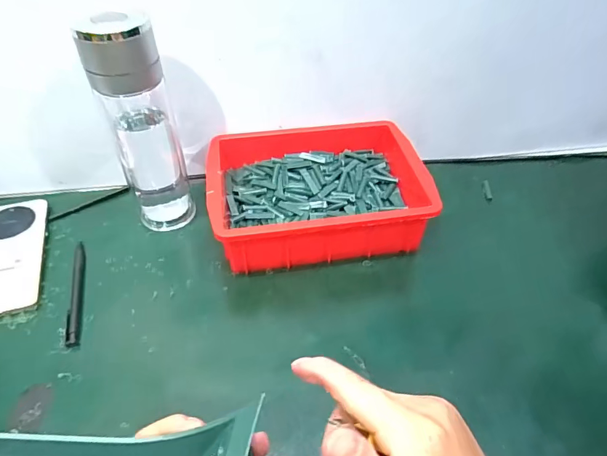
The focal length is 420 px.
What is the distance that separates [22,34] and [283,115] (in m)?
0.371

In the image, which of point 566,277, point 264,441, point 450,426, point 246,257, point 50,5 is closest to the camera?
point 450,426

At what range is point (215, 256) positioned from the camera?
1.595 ft

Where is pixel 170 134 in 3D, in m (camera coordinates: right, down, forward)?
(-0.147, -0.104, 0.461)

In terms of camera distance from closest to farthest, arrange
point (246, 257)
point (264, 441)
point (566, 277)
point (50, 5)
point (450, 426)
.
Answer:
1. point (450, 426)
2. point (264, 441)
3. point (246, 257)
4. point (566, 277)
5. point (50, 5)

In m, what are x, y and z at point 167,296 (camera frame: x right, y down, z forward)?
(-0.146, 0.074, 0.448)

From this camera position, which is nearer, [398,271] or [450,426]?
[450,426]

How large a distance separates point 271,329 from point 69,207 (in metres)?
0.322

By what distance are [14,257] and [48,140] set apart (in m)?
0.188

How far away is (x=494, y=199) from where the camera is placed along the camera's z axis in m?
0.557

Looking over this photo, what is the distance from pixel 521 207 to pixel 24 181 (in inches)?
26.08

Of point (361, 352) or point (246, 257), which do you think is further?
point (246, 257)

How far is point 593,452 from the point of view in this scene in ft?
1.161

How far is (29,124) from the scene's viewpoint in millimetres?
568

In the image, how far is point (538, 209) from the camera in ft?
1.810

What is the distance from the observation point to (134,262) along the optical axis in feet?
1.573

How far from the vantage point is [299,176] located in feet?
1.771

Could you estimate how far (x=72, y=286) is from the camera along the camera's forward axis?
1.483 feet

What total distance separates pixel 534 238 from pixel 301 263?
0.304m

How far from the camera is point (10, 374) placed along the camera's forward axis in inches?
15.25

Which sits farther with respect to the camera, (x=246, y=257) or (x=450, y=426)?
(x=246, y=257)

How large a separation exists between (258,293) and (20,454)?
10.58 inches

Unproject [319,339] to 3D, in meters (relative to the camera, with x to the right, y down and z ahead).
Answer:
(0.016, 0.112, 0.416)
